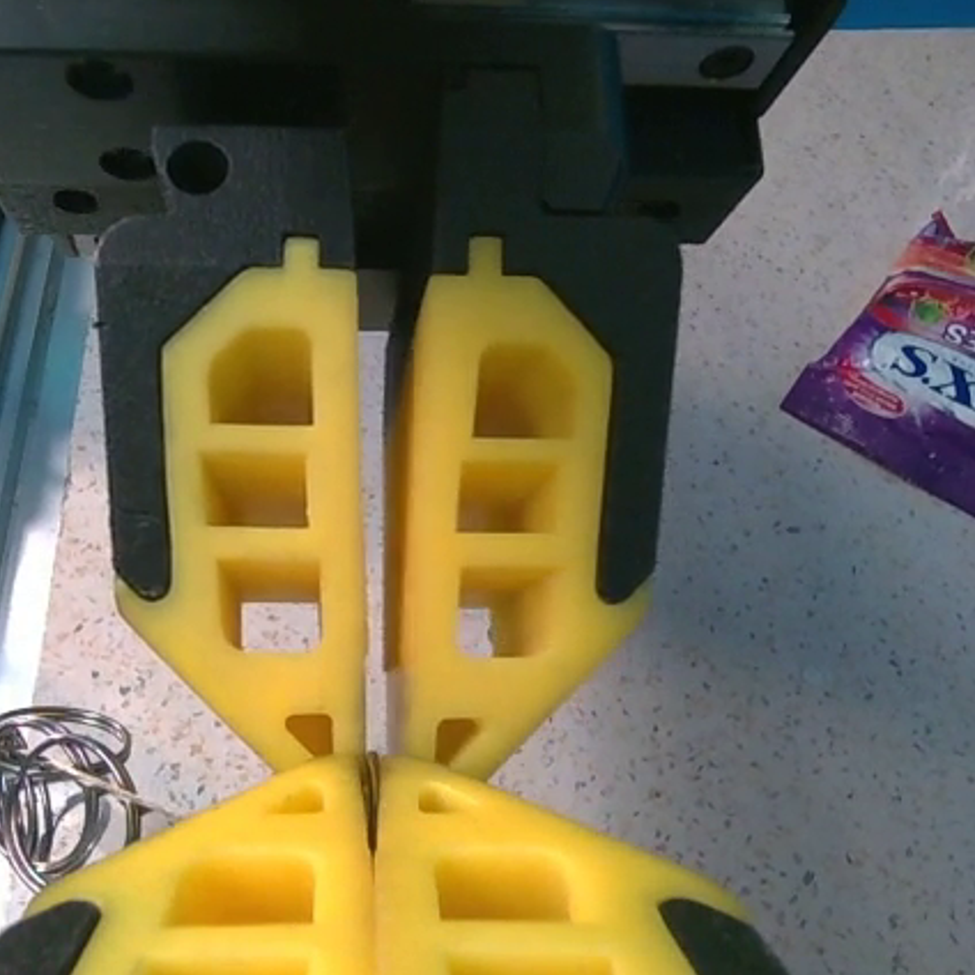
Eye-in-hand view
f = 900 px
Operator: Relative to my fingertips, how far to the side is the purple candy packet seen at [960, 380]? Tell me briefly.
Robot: Roughly 252 mm to the right.
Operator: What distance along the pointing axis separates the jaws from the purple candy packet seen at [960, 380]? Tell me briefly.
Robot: 291 mm in the pointing direction.
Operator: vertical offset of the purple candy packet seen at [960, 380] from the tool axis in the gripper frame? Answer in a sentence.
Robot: Go 62 mm down.
